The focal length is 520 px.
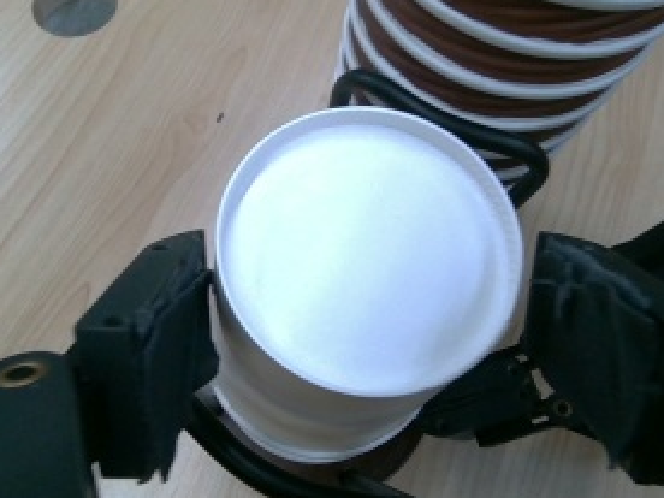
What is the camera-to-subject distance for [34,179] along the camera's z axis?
0.881 feet

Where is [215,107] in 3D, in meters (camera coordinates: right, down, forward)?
(-0.066, -0.080, 0.294)

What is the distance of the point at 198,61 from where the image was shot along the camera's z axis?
12.00 inches

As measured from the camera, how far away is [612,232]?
0.937 feet

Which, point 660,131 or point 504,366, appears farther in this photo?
point 660,131

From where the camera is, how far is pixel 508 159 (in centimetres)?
15.9

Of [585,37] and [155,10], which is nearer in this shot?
[585,37]

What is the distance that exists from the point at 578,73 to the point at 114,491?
229 millimetres

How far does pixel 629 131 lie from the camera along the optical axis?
0.31 meters

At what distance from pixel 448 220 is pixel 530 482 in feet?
0.62

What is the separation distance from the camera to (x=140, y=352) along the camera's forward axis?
0.07m

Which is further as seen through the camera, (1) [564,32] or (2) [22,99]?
(2) [22,99]

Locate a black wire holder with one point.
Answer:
(496, 138)

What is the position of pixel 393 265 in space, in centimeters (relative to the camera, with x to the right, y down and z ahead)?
(1.0, 0.3, 9.1)

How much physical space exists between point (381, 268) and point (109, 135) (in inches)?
9.44

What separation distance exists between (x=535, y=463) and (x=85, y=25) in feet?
1.12

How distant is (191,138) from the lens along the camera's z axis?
0.936 feet

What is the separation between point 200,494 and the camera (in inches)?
8.65
